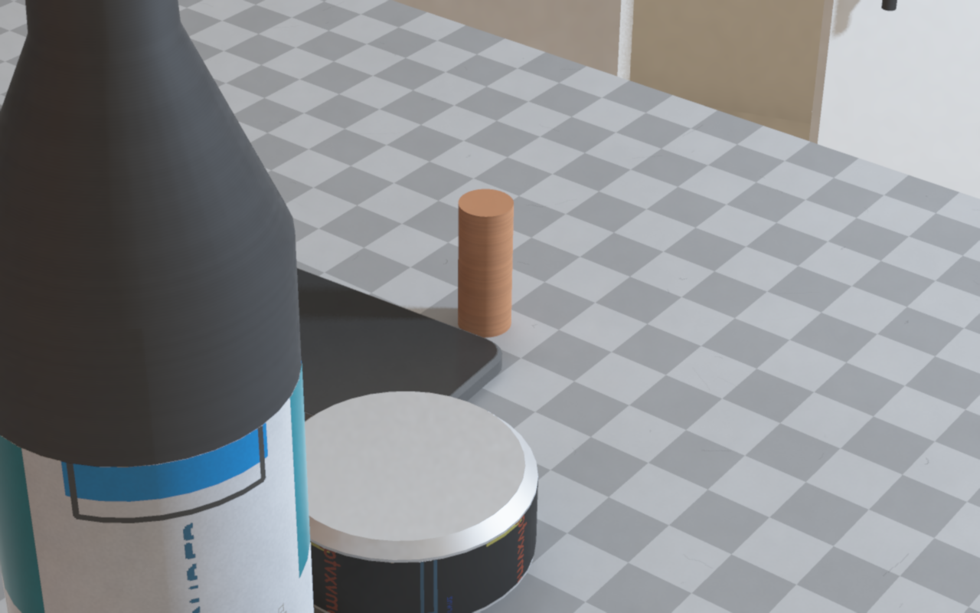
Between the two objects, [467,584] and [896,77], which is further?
[896,77]

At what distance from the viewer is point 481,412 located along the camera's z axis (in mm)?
656

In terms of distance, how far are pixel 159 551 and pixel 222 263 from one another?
2.82 inches

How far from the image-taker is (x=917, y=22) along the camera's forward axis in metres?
1.523

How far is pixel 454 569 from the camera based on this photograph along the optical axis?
1.990 feet

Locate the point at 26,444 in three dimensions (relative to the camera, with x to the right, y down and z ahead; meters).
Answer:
(-0.102, 0.031, 0.446)

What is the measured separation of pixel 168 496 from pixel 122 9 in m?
0.110

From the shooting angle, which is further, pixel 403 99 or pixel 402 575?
pixel 403 99

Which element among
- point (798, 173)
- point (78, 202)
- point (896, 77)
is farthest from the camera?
point (896, 77)

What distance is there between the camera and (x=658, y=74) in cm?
223.9

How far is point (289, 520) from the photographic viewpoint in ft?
1.576

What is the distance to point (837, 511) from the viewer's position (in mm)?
671

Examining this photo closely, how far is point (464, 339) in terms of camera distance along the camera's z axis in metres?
0.740

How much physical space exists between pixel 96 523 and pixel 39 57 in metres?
0.106

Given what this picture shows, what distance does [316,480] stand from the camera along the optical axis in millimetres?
625

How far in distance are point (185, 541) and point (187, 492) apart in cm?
1.4

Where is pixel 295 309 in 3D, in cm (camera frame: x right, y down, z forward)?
(-4.4, 0.1, 46.1)

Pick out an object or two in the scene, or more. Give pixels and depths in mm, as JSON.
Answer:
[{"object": "cylinder", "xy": [485, 262], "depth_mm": 738}]
